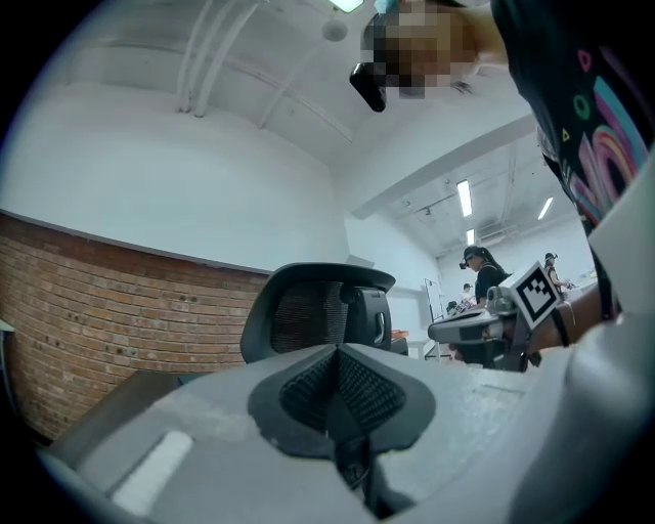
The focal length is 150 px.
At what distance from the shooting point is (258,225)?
103.5 cm

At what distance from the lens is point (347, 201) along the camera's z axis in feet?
5.056

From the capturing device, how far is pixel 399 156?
1.118m

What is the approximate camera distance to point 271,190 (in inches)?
46.34

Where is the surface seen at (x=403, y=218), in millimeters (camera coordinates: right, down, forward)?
(1565, -937, 3007)

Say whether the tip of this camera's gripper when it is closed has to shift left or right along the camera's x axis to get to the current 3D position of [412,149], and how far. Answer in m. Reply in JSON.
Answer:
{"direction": "right", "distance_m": 0.689}

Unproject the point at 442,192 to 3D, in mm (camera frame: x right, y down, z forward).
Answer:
(2062, -1278, 2304)

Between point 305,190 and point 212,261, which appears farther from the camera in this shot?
point 305,190

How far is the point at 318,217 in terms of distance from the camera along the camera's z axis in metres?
1.472

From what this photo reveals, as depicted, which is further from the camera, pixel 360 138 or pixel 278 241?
pixel 360 138

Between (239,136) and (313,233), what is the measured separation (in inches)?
45.84

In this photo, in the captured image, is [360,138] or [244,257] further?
[360,138]

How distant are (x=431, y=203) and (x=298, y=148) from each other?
2.549 metres

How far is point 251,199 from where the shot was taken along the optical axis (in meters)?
1.037

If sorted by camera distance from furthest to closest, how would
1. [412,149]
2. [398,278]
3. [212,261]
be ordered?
1. [398,278]
2. [412,149]
3. [212,261]

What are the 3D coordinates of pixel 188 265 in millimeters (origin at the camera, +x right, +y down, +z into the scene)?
(-893, 18, 780)

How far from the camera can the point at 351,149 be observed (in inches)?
62.45

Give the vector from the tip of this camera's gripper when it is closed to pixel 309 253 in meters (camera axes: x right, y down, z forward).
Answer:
(-0.175, -0.133, 1.174)

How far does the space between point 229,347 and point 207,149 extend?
1.445m

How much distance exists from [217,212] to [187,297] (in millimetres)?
571

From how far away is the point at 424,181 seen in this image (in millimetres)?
1104

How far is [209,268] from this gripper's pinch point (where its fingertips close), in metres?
1.099

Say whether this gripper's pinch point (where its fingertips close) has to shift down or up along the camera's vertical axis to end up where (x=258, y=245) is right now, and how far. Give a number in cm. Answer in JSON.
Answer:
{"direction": "up", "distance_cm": 17.5}

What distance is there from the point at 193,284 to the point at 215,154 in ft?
3.229

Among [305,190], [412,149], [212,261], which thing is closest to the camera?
[212,261]

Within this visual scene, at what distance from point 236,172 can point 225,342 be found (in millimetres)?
1225

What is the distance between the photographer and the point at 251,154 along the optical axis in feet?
3.637
